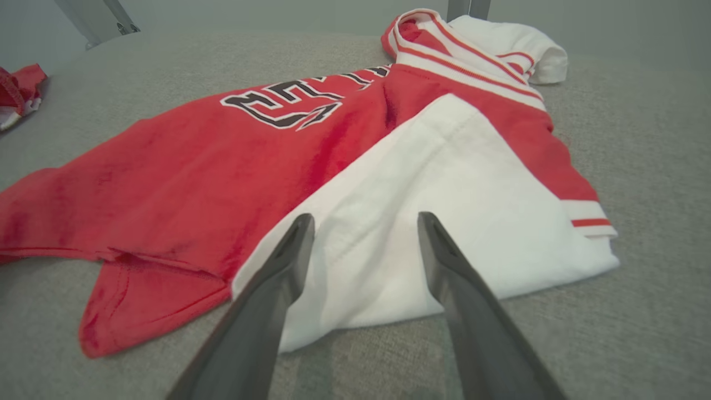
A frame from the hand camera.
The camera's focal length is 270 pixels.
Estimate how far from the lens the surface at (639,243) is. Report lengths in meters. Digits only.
0.120
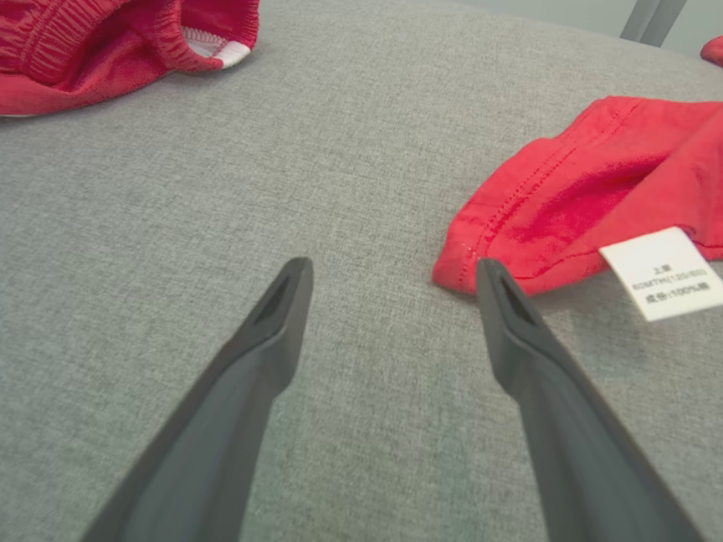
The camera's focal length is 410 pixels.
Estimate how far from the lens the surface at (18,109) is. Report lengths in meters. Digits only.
0.195
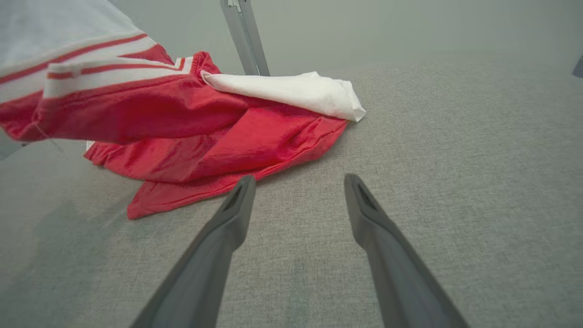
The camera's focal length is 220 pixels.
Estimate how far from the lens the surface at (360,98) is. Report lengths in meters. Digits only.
0.279
